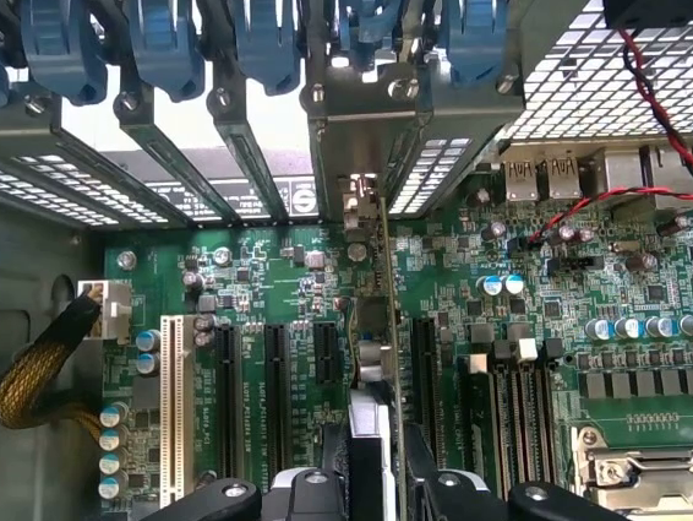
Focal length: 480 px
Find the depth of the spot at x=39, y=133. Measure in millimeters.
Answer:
roughly 102 mm
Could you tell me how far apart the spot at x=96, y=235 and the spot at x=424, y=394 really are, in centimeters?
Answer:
roughly 15.5 cm
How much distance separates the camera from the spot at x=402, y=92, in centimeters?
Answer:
roughly 10.3 cm
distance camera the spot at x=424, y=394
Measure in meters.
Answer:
roughly 0.200 m
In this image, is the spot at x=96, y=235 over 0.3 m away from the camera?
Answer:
no
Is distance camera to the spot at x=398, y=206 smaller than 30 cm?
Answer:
yes
